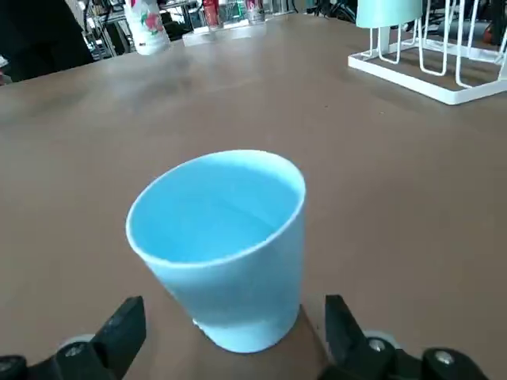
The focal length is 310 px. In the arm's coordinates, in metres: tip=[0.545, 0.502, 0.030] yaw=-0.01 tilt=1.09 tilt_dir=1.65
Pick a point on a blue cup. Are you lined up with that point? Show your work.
Blue cup: at (215, 226)
Spot straight below the gripper: (247, 326)
Gap right in the image ≈ -0.007 m
Gap up in the image ≈ 0.029 m
Image right, in the arm's axes = (cos(yaw), sin(yaw)) = (cos(-0.01), sin(-0.01)) = (1.000, -0.010)
Image up, in the arm's axes = (-sin(yaw), cos(yaw)) = (0.010, 1.000)
Move = gap right × image right + gap up × image up = -0.007 × (1.000, -0.010) + 0.029 × (0.010, 1.000) = (-0.007, 0.029) m
Target = tip + move = (0.545, 0.502) + (-0.007, 0.029) = (0.538, 0.531) m
Length of the move = √((-0.007)² + 0.029²) = 0.030 m
Lined up (within 0.02 m)? 0.030 ≥ 0.02, so no
